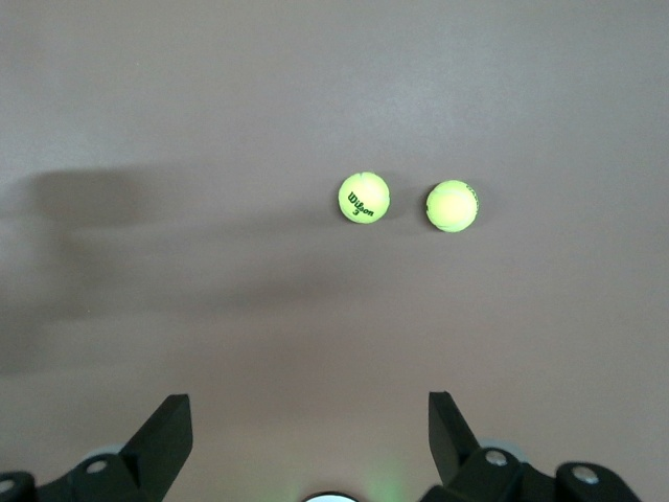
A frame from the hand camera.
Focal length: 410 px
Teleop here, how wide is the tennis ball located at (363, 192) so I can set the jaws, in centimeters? About 6.4 cm, judging by the image.
